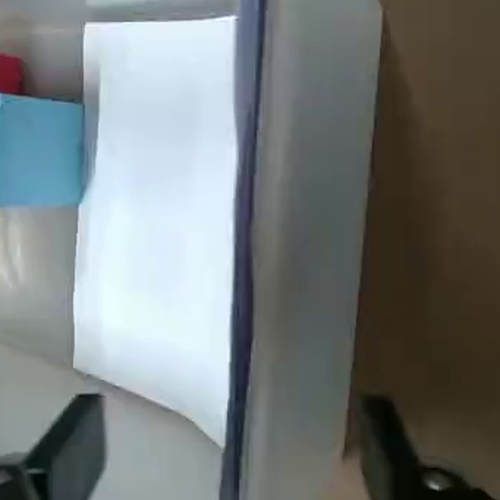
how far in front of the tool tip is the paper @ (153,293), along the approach Roughly 16.8cm
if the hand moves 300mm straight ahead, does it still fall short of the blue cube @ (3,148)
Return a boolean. False
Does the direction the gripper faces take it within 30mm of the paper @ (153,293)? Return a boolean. False
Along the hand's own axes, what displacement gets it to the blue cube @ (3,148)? 13.1cm to the left, 7.4cm up and 14.9cm forward
